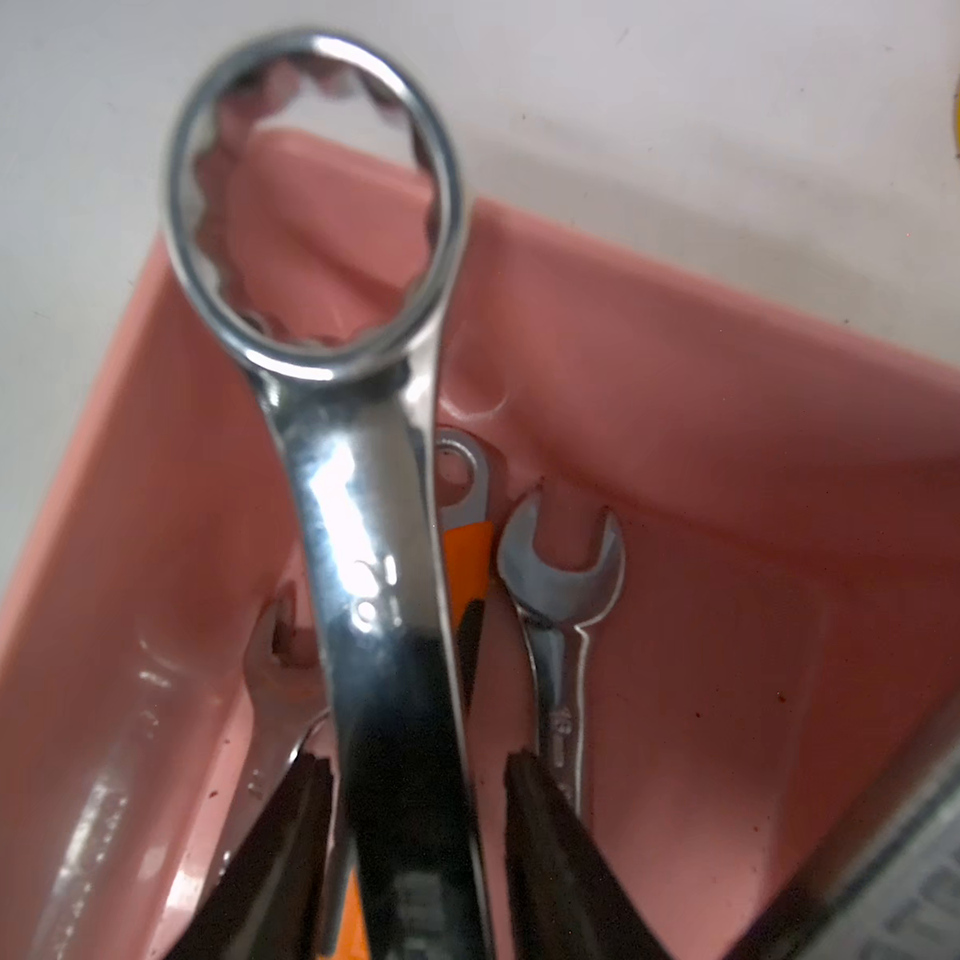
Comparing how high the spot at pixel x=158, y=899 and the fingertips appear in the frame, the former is lower.
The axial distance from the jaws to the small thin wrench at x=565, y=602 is 4.9 cm.
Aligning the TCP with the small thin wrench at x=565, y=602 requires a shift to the right.
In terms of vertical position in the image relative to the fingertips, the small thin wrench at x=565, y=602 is further up.
